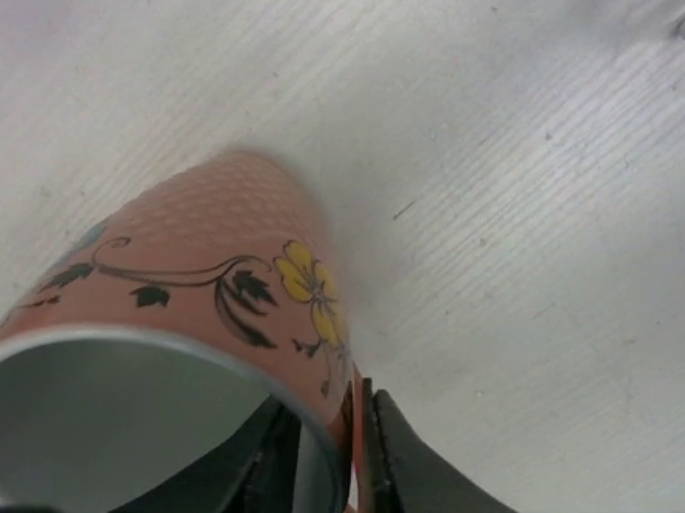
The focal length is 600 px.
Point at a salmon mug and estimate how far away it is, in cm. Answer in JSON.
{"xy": [193, 308], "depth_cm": 10.4}
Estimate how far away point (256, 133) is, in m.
0.20
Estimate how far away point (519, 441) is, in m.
0.24
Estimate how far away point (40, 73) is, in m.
0.19
